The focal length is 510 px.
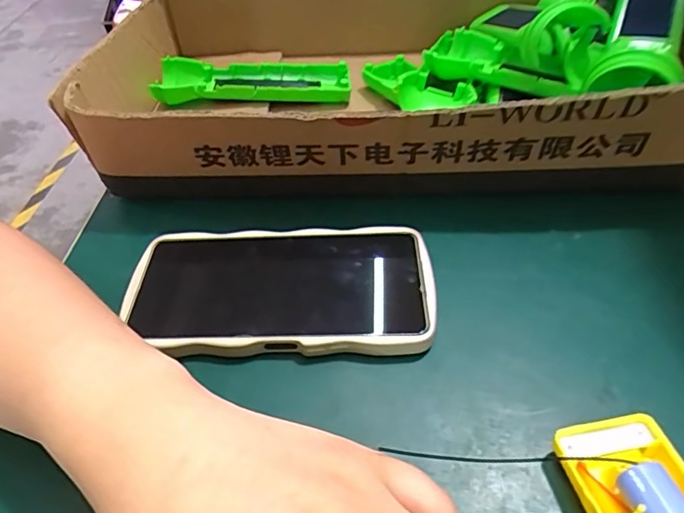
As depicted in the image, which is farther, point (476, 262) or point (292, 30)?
point (292, 30)

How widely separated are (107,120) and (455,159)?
214 mm

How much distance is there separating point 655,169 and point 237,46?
0.370 m

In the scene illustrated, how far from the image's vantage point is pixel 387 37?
0.466m

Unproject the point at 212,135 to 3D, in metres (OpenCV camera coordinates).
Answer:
(-0.079, -0.074, 0.302)

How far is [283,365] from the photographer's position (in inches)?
10.56

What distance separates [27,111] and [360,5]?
198.9 centimetres

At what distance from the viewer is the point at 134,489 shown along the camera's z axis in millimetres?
148

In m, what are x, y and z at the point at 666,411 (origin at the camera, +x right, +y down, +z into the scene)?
(0.146, 0.069, 0.242)

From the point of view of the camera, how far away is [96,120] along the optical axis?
0.985 ft

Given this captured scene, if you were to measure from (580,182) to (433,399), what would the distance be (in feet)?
0.556

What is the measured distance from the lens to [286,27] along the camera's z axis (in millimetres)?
462

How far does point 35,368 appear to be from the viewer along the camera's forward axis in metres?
0.188

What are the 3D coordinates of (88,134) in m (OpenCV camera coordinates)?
(-0.161, -0.077, 0.310)

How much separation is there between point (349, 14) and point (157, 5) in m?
0.176

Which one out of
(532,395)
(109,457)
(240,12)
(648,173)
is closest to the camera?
(109,457)

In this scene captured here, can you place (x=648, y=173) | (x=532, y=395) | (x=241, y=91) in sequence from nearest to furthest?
(x=532, y=395) → (x=648, y=173) → (x=241, y=91)

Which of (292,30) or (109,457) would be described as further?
(292,30)

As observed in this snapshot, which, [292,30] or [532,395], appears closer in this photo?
[532,395]

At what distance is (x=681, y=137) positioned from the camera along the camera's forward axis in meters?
0.295

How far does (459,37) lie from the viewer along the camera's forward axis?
391 mm

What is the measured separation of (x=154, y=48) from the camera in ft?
1.404

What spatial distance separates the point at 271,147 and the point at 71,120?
0.126 meters
